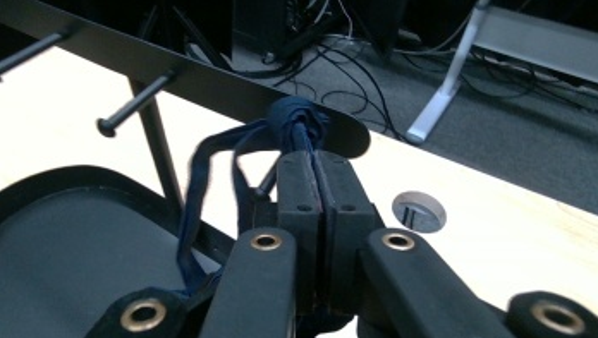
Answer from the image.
Tell me how far into the scene the spot at pixel (387, 287) sits, measured from the camera. In cm, please. Return JSON. Answer: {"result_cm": 6.4}
From the camera, how far is the tray at (45, 265) in cm? Return JSON. Answer: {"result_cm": 28.7}
What's the as-the-crow-flies distance from the spot at pixel (414, 266) to the tray at (45, 265) in cm? Return JSON. Answer: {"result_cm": 32.0}
